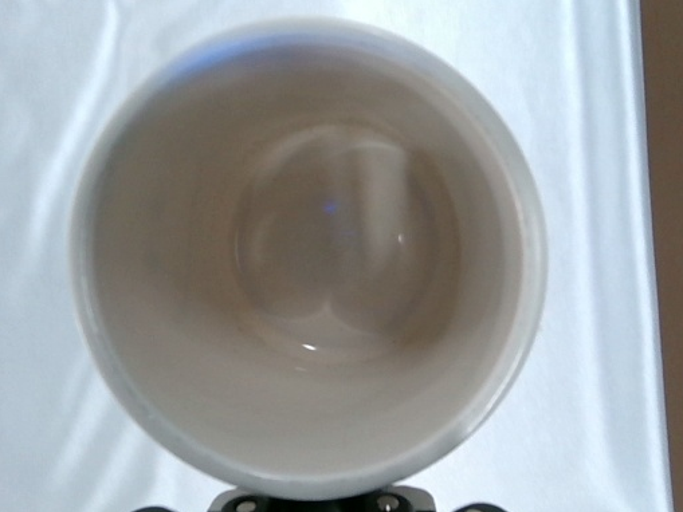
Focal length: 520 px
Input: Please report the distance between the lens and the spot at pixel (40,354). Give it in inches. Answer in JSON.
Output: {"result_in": 12.9}
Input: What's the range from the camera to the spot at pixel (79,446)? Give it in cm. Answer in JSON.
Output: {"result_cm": 32.6}
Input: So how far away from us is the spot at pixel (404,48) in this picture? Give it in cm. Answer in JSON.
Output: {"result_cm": 21.7}
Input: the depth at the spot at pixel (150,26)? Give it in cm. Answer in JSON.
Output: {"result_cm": 33.9}
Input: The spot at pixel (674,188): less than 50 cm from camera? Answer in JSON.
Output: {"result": true}
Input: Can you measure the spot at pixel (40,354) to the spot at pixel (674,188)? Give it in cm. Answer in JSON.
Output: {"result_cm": 42.5}
